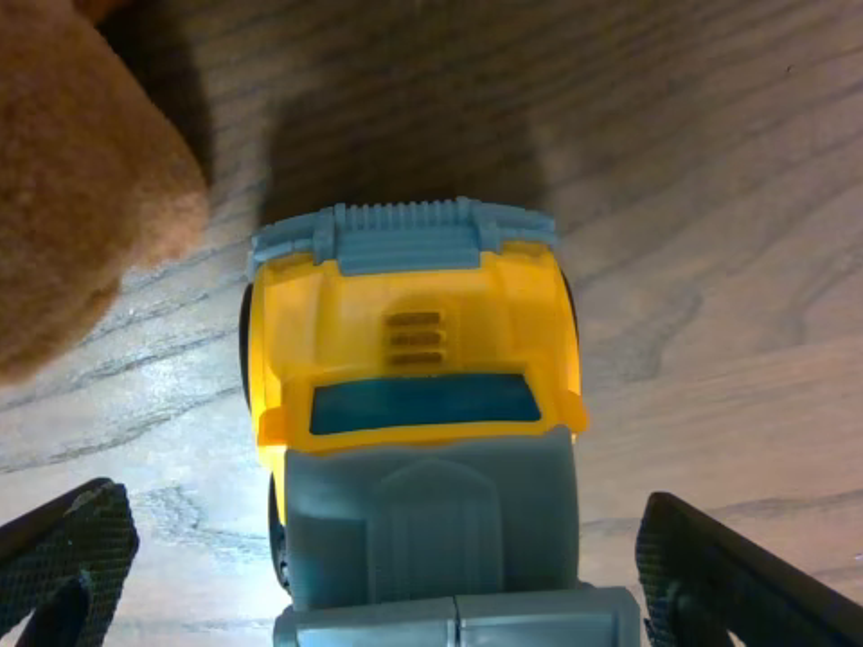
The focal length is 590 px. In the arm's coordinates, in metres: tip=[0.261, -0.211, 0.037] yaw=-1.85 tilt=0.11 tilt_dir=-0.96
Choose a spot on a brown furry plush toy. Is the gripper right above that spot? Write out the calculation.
Brown furry plush toy: pixel (4, 177)
Where the gripper would land: (361, 393)
Error right in the picture ≈ -0.044 m
Error up in the picture ≈ 0.058 m
Picture right, in the arm's axes = (cos(yaw), sin(yaw)) = (cos(-1.85), sin(-1.85)) = (-0.276, -0.961)
Picture up, in the arm's axes = (-sin(yaw), cos(yaw)) = (0.961, -0.276)
Move = error right * picture right + error up * picture up = -0.044 * (-0.276, -0.961) + 0.058 * (0.961, -0.276) = (0.068, 0.026) m
Goal = tip + move = (0.261, -0.211) + (0.068, 0.026) = (0.329, -0.185) m
Length of the move = sqrt(0.068^2 + 0.026^2) = 0.073 m
Lined up (within 0.02 m)? 0.073 >= 0.02, so no
